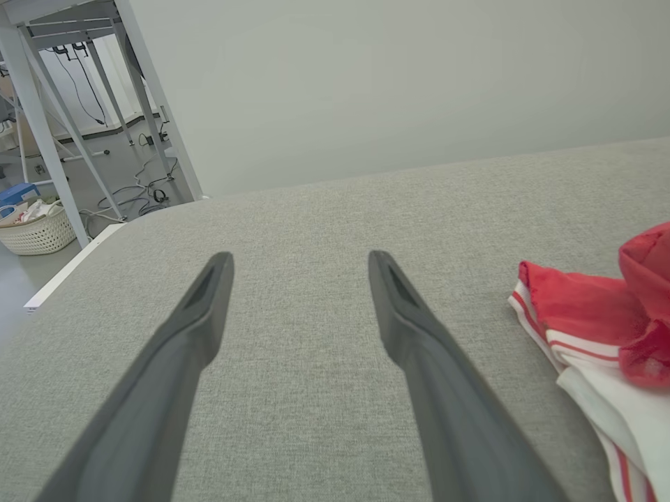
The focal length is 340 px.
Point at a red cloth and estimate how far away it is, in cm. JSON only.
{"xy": [659, 312], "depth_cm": 14.8}
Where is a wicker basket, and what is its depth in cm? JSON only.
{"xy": [41, 236], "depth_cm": 126.9}
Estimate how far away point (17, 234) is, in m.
1.27
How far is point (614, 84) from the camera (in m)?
0.54
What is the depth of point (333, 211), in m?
0.39
